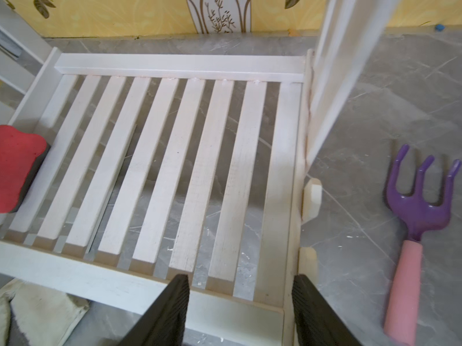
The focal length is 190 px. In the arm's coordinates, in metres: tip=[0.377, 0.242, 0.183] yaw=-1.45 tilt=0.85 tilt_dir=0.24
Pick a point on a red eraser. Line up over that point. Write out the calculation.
Red eraser: pixel (11, 174)
Spot straight below the gripper: (255, 267)
Error right in the image ≈ -0.207 m
Error up in the image ≈ 0.073 m
Image right, in the arm's axes = (cos(yaw), sin(yaw)) = (cos(-1.45), sin(-1.45)) = (0.121, -0.993)
Image up, in the arm's axes = (-sin(yaw), cos(yaw)) = (0.993, 0.121)
Move = error right · image right + error up · image up = -0.207 · (0.121, -0.993) + 0.073 · (0.993, 0.121) = (0.047, 0.214) m
New position = tip + move = (0.377, 0.242) + (0.047, 0.214) = (0.424, 0.456) m
Distance to move = √(0.047² + 0.214²) = 0.219 m
Already lined up (within 0.02 m)? 0.219 ≥ 0.02, so no
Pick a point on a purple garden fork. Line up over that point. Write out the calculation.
Purple garden fork: pixel (423, 216)
Spot straight below the gripper: (255, 267)
Error right in the image ≈ 0.209 m
Error up in the image ≈ 0.056 m
Image right, in the arm's axes = (cos(yaw), sin(yaw)) = (cos(-1.45), sin(-1.45)) = (0.121, -0.993)
Image up, in the arm's axes = (-sin(yaw), cos(yaw)) = (0.993, 0.121)
Move = error right · image right + error up · image up = 0.209 · (0.121, -0.993) + 0.056 · (0.993, 0.121) = (0.081, -0.201) m
New position = tip + move = (0.377, 0.242) + (0.081, -0.201) = (0.458, 0.041) m
Distance to move = √(0.081² + (-0.201)²) = 0.217 m
Already lined up (within 0.02 m)? 0.217 ≥ 0.02, so no
